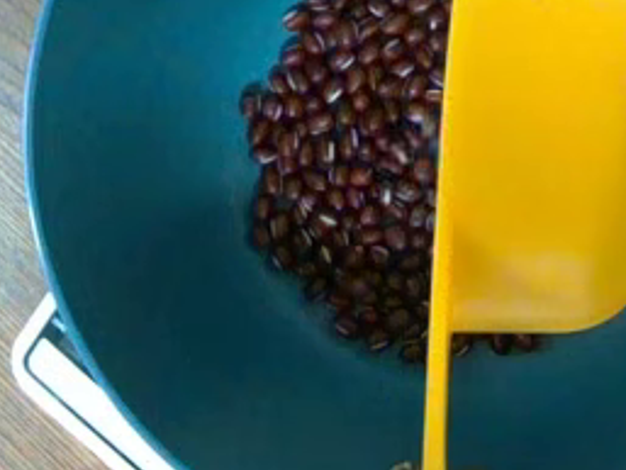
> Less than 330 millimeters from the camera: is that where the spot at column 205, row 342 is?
yes
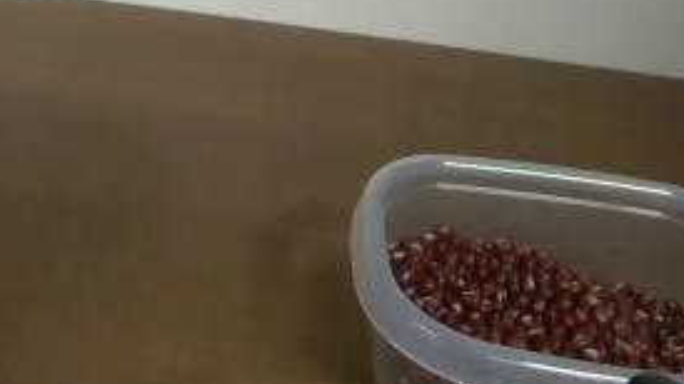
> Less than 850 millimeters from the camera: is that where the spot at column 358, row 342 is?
yes
